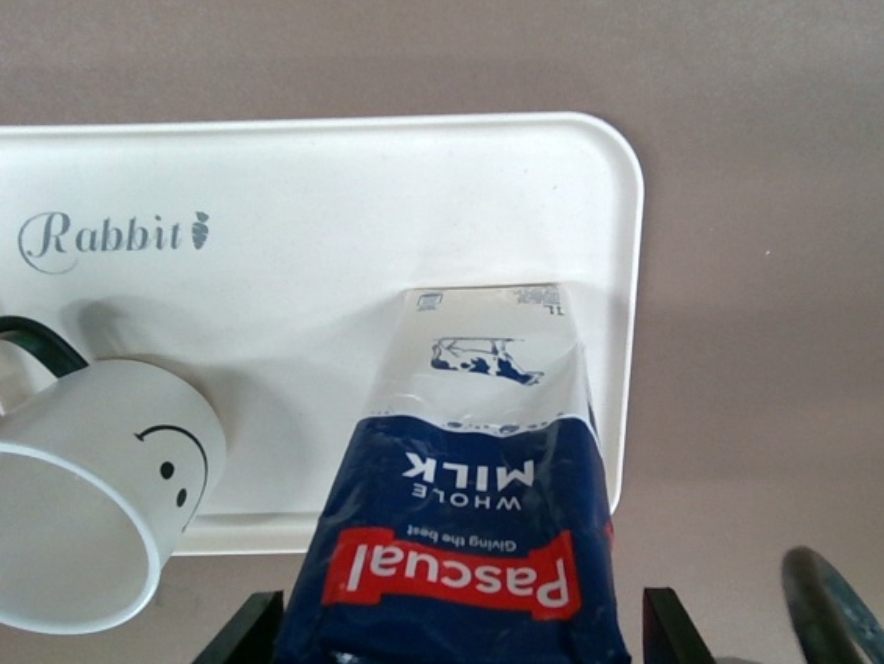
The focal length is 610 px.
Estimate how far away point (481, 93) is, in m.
0.25
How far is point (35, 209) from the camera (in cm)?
26.2
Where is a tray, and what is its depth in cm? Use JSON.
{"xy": [241, 257], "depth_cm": 27.3}
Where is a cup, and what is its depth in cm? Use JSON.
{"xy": [113, 454], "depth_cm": 23.4}
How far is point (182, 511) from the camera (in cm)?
26.0
